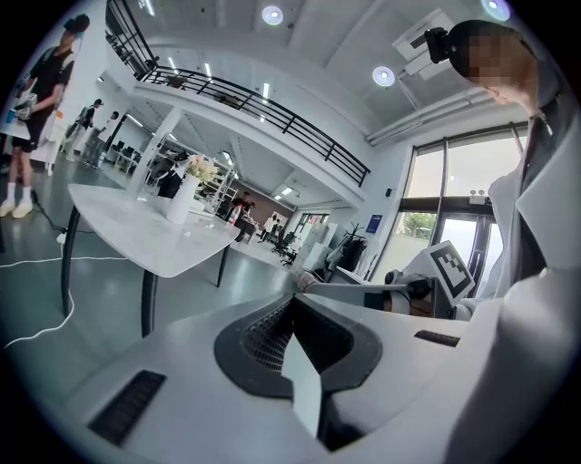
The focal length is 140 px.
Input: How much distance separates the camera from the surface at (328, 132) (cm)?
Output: 344.2 centimetres
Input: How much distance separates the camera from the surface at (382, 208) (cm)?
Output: 284.5 centimetres
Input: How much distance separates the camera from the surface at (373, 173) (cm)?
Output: 358.5 centimetres
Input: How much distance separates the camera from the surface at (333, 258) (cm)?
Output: 293.5 centimetres
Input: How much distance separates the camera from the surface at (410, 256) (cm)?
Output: 212.9 centimetres
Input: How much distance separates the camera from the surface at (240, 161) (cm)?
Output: 495.9 centimetres
